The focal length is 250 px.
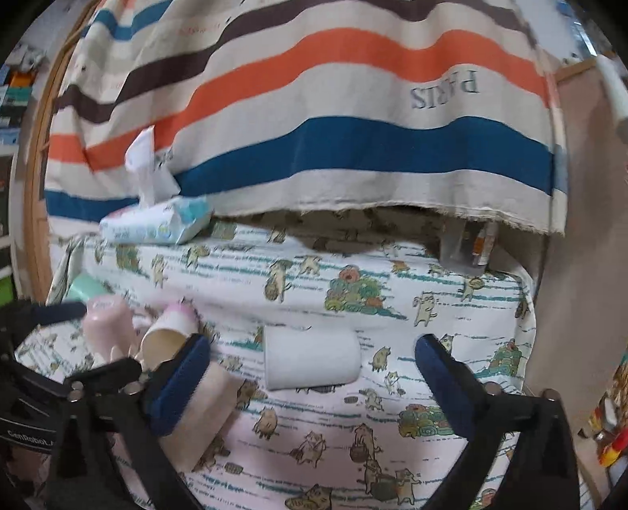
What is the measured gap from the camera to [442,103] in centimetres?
25.1

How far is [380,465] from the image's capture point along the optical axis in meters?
0.17

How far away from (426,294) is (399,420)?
0.534 ft

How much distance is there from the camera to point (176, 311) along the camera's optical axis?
30.9cm

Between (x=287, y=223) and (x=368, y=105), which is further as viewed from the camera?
(x=287, y=223)

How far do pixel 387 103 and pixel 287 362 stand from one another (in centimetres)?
33.3

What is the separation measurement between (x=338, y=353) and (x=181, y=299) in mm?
249

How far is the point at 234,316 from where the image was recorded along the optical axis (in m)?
0.34

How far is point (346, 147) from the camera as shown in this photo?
10.14 inches

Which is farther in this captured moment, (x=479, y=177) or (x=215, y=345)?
(x=215, y=345)

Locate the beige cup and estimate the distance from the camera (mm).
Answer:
(209, 411), 180 mm

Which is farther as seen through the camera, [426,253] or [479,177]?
[426,253]

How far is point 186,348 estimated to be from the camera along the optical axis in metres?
0.09

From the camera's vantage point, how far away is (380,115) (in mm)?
259

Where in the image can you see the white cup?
[311,356]

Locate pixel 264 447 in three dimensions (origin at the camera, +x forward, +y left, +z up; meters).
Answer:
(0.183, 0.048, -0.187)

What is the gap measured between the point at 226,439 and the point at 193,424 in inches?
1.91

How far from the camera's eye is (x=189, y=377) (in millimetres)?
83

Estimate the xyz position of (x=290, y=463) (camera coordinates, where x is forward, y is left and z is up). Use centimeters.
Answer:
(16.6, 2.2, -19.2)
